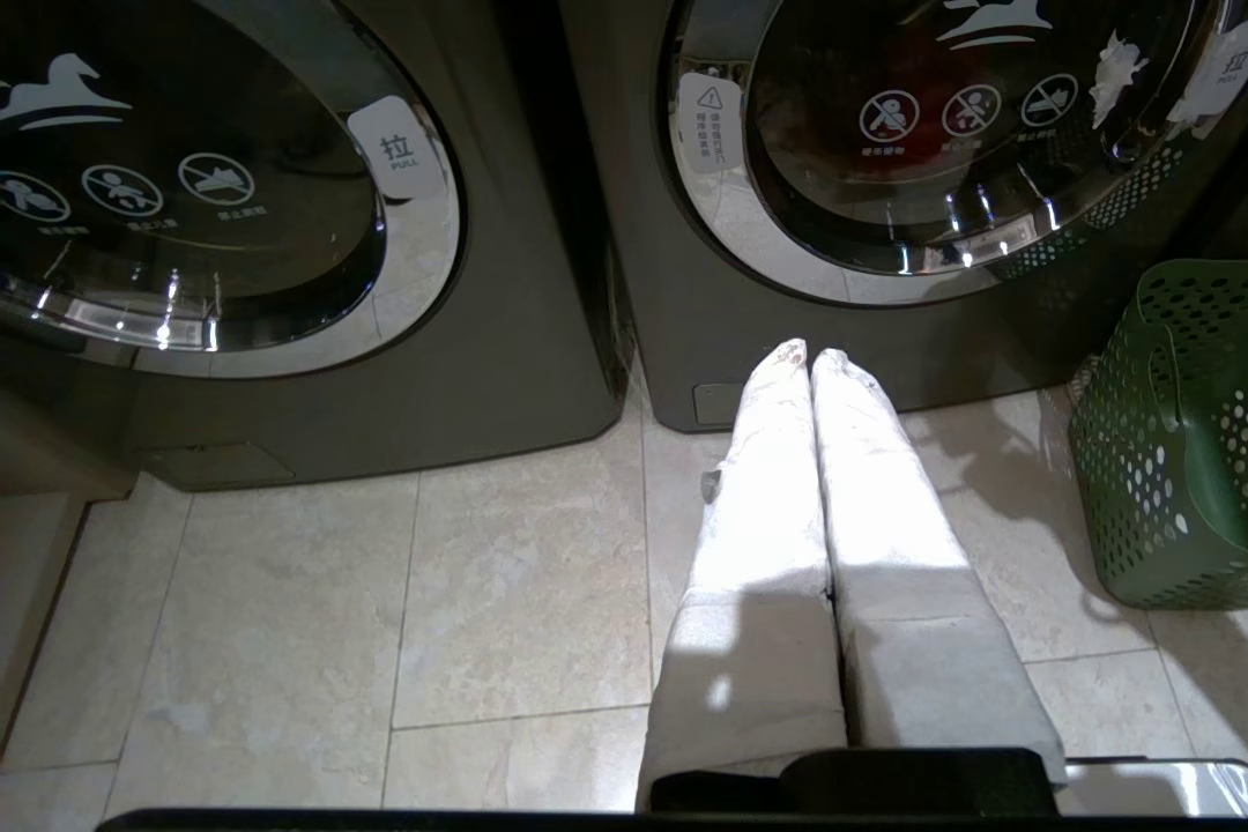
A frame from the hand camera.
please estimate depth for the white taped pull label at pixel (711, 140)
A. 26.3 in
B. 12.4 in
A.
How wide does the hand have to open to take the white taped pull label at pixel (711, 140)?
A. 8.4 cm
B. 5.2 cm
B.
